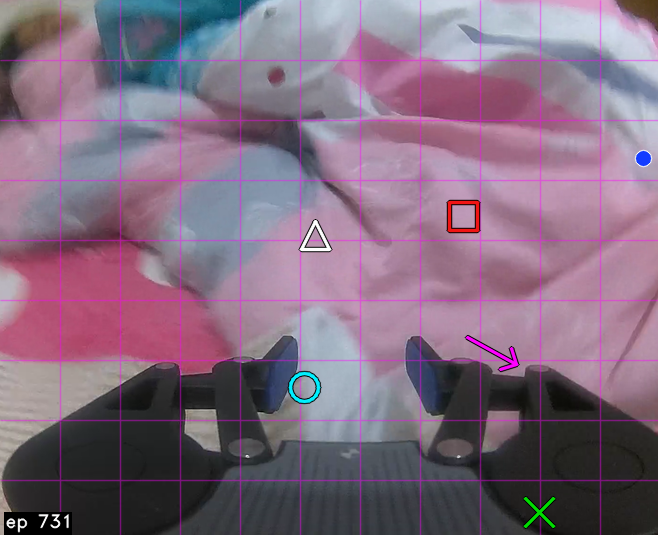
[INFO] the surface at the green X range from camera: 3 centimeters.
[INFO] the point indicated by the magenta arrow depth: 20 centimeters.
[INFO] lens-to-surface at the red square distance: 26 centimeters.
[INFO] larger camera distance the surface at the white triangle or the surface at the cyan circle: The surface at the white triangle.
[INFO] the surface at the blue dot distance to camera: 21 centimeters.
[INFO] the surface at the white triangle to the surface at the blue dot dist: 33 centimeters.
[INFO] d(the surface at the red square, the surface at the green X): 25 centimeters.
